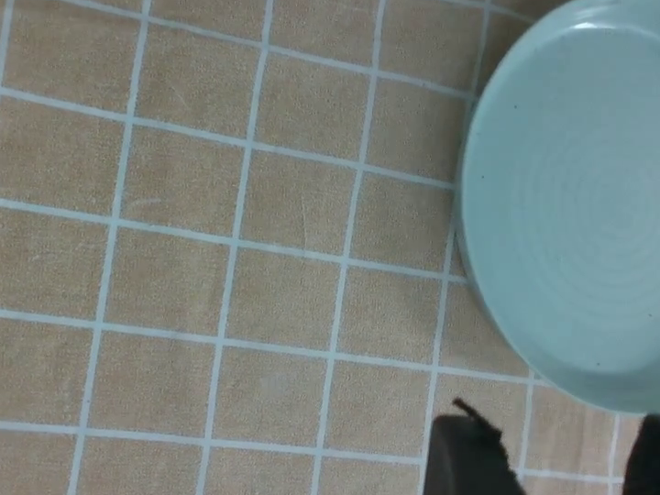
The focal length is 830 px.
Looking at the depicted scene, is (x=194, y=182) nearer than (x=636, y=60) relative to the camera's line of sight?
Yes

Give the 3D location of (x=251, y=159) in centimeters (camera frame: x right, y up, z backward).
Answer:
(-3.1, 3.6, -33.1)

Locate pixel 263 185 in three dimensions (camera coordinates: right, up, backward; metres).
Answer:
(-0.027, 0.025, -0.333)

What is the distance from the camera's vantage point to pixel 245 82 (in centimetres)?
33.1

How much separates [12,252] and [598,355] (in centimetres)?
26.7

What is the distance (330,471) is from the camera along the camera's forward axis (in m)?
0.343

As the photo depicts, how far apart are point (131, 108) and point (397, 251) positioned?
0.127 m

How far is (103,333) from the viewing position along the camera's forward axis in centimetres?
30.2

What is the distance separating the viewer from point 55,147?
0.297 meters

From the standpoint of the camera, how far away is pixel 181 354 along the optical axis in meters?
0.316

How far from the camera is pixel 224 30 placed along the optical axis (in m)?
0.327

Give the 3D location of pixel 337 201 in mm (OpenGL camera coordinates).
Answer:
(3, 19, -348)

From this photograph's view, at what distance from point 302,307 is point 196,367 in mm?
51

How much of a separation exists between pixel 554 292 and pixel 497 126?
0.262ft

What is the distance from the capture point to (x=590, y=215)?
397mm

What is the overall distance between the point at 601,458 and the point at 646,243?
10.4cm

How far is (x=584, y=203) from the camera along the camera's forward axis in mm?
396

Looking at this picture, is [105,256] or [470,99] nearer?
[105,256]

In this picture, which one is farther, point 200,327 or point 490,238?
point 490,238

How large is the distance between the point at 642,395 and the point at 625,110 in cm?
13.3

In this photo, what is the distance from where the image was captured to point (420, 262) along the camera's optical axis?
1.196 ft

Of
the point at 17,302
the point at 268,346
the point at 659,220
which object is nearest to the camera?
the point at 17,302

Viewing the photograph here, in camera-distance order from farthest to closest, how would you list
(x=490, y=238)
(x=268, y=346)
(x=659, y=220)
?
1. (x=659, y=220)
2. (x=490, y=238)
3. (x=268, y=346)
